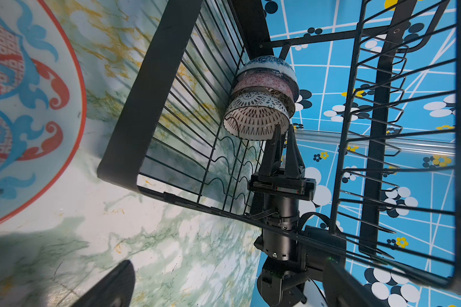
gripper approach distance the pink-patterned bowl at pixel 12,100 - 56 mm.
offset from gripper axis to the pink-patterned bowl at pixel 12,100 - 127 mm left and 66 mm up.
